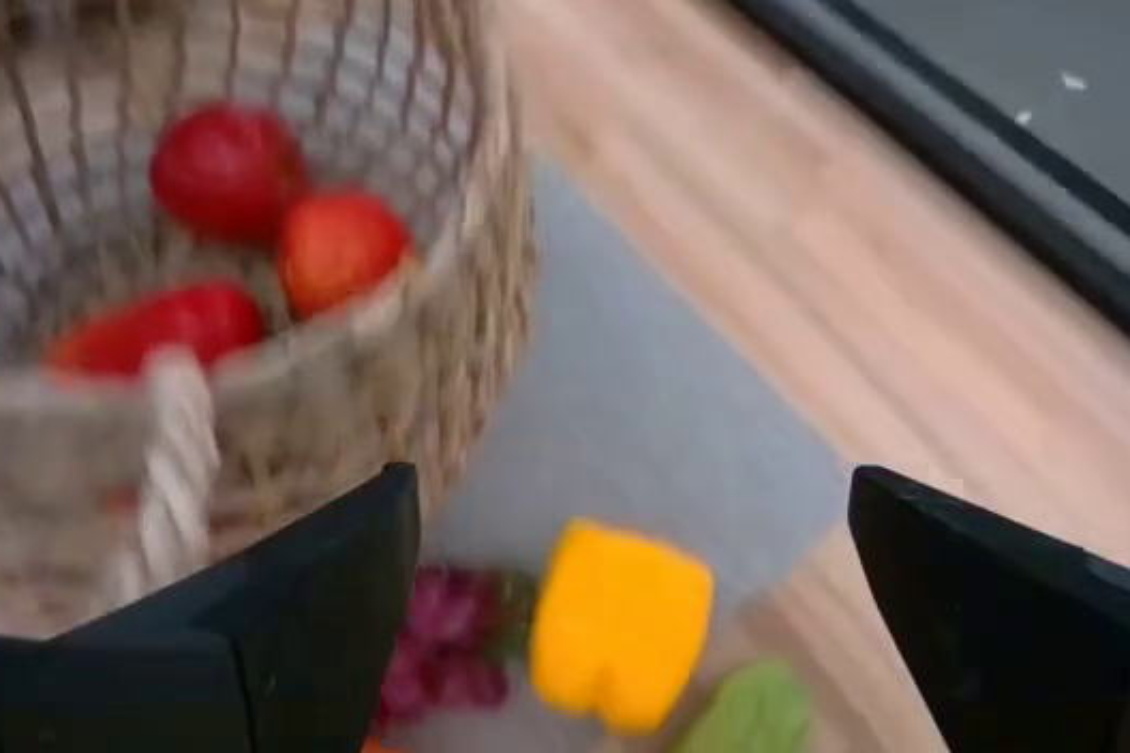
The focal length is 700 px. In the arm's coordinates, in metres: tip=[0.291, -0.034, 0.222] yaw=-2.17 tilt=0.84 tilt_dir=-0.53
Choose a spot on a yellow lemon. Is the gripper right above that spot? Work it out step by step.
Yellow lemon: at (619, 621)
Spot straight below the gripper: (645, 631)
Offset right in the picture ≈ -0.009 m
Offset up in the picture ≈ 0.003 m
Picture right, in the arm's axes = (cos(yaw), sin(yaw)) = (cos(-2.17), sin(-2.17)) = (-0.564, -0.826)
Picture up, in the arm's axes = (-sin(yaw), cos(yaw)) = (0.826, -0.564)
Move = offset right × picture right + offset up × picture up = -0.009 × (-0.564, -0.826) + 0.003 × (0.826, -0.564) = (0.008, 0.006) m
New position = tip + move = (0.291, -0.034) + (0.008, 0.006) = (0.299, -0.028) m
Length of the move = √(0.008² + 0.006²) = 0.010 m
Lined up (within 0.02 m)? 0.010 < 0.02, so yes
